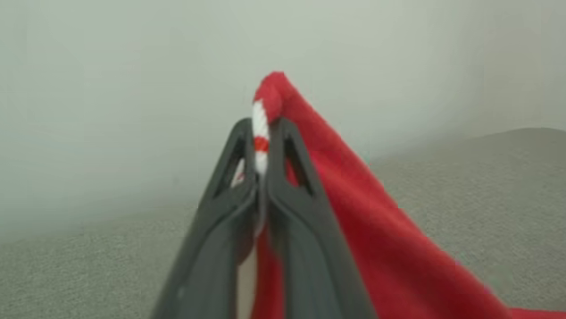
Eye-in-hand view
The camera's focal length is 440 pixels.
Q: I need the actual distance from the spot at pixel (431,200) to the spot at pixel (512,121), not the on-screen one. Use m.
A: 0.47
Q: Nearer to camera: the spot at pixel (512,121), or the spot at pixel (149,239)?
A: spot at pixel (149,239)
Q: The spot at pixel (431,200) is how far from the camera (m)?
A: 0.42
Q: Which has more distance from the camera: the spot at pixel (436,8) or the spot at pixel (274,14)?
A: spot at pixel (436,8)
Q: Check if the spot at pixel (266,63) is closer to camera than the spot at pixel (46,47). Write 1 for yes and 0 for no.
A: 0
